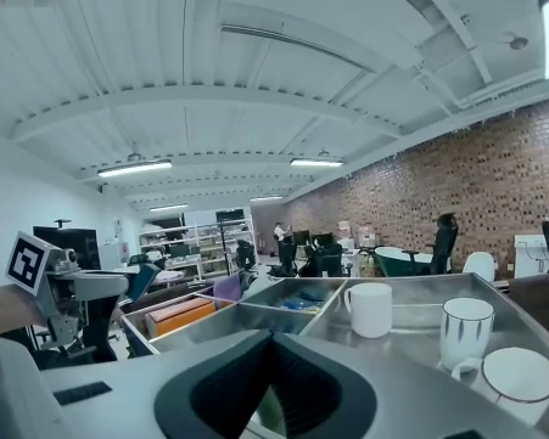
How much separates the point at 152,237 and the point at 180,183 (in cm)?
179.3

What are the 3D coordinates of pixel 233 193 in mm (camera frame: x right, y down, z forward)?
(-1191, -750, 5244)

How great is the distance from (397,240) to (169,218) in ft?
18.37

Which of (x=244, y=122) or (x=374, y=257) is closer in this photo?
(x=244, y=122)

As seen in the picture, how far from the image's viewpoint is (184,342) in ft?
0.92

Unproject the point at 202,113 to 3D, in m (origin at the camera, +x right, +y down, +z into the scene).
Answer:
(-0.932, -1.412, 2.198)

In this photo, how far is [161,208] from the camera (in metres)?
4.59

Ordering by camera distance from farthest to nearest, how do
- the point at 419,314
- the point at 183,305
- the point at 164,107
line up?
the point at 164,107
the point at 183,305
the point at 419,314

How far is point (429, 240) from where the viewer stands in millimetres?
2596

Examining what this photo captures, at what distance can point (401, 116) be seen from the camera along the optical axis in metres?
2.55

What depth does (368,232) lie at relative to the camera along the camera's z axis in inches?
140.53

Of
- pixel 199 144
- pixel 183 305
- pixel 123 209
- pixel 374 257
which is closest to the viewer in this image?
pixel 183 305

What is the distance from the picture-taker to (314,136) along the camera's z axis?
10.726ft

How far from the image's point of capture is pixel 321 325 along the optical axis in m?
0.29

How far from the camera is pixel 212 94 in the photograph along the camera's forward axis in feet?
5.71

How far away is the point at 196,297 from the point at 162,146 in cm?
311.3

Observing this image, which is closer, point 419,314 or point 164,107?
point 419,314

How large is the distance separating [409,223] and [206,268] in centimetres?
508.3

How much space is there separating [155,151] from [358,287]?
356.0 cm

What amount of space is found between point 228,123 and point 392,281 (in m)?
2.83

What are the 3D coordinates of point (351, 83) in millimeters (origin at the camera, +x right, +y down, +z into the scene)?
(922, -1696, 1923)

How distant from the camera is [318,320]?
0.28 meters

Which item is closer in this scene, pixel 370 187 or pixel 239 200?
pixel 370 187
